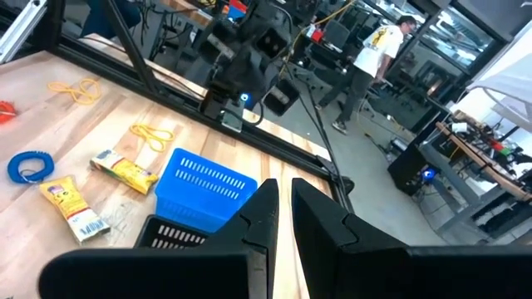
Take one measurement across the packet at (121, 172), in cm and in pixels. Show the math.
True size ≈ 3.0 cm
Opposite edges: (118, 180), (128, 161)
Apparent size = √((128 − 118)² + (180 − 161)²) = 21 px
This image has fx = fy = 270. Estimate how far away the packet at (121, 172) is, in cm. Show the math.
Distance from the camera = focal length × true size / apparent size = 270 × 3.0 / 21 = 38.6 cm
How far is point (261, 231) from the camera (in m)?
0.07
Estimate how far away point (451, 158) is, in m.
3.38
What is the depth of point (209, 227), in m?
0.38
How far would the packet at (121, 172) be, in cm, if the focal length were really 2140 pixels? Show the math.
Distance from the camera = focal length × true size / apparent size = 2140 × 3.0 / 21 = 305.7 cm
